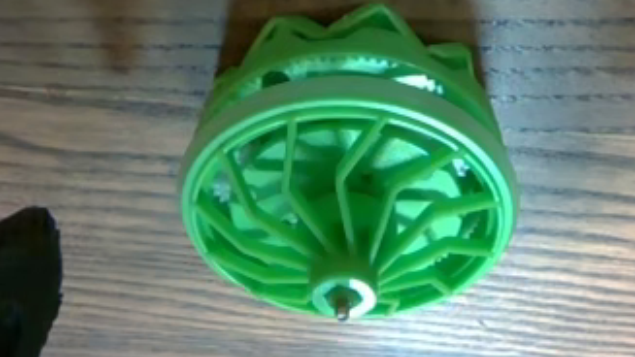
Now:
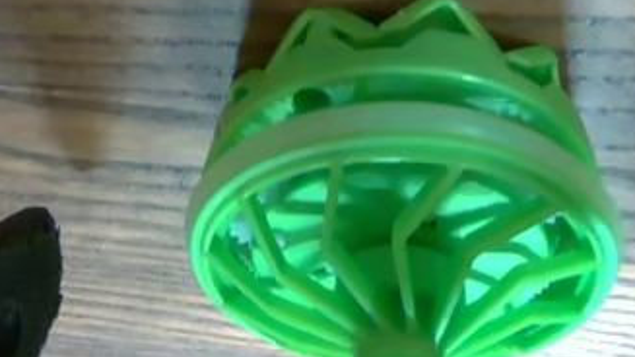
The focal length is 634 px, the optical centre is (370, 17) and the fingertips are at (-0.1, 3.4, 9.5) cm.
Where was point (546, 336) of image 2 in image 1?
[466, 272]
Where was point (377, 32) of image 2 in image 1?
[326, 31]
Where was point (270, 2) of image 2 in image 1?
[244, 12]
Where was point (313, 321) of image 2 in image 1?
[279, 254]
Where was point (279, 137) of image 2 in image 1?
[249, 105]
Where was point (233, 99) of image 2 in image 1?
[215, 89]
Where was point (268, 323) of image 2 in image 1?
[244, 264]
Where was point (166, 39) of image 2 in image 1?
[160, 44]
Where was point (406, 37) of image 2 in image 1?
[348, 33]
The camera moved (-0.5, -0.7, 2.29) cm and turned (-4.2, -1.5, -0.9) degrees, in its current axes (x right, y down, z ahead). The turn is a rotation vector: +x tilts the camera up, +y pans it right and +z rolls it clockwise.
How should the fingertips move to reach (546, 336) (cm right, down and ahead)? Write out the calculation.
Match in image 1: (466, 272)
Lens distortion: small
Corrected for the turn = (466, 272) rotated by (4.2, 1.5, 0.9) degrees = (477, 222)
Shift in y = 222 − 336 = -114 px
Pixels from centre = 222 − 17 = 205 px
Depth = (focal length × move down − pixels from centre × move ahead) ÷ shift = (634 × (-0.7) − 205 × 2.29) ÷ (-114) = (-443.8 − 469.45) ÷ (-114) = -913.25 ÷ (-114) = 8.0 cm
Right of the camera = (x − centre x) × depth ÷ focal length = (546 − 370) × 8.0 ÷ 634 = 2.2 cm
Down from the camera = (y − centre y) × depth ÷ focal length = (336 − 17) × 8.0 ÷ 634 = 4.0 cm
From the fingertips = (right, down, depth) − fingertips = (2.2, 4.0, 8.0) − (-0.1, 3.4, 9.5) = (2.3, 0.6, -1.5) cm
Between the fingers? maybe
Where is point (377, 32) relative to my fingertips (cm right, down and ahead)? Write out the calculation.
Match in image 1: (326, 31)
Lens distortion: small
Corrected for the turn = (326, 31) rotated by (4.2, 1.5, 0.9) degrees = (343, -16)
Shift in y = -16 − 32 = -48 px
Pixels from centre = -16 − 17 = -33 px
Depth = (focal length × move down − pixels from centre × move ahead) ÷ shift = (634 × (-0.7) − (-33) × 2.29) ÷ (-48) = (-443.8 − (-75.57)) ÷ (-48) = -368.23 ÷ (-48) = 7.7 cm
Right of the camera = (x − centre x) × depth ÷ focal length = (377 − 370) × 7.7 ÷ 634 = 0.1 cm
Down from the camera = (y − centre y) × depth ÷ focal length = (32 − 17) × 7.7 ÷ 634 = 0.2 cm
From the fingertips = (right, down, depth) − fingertips = (0.1, 0.2, 7.7) − (-0.1, 3.4, 9.5) = (0.2, -3.2, -1.8) cm
Between the fingers? no
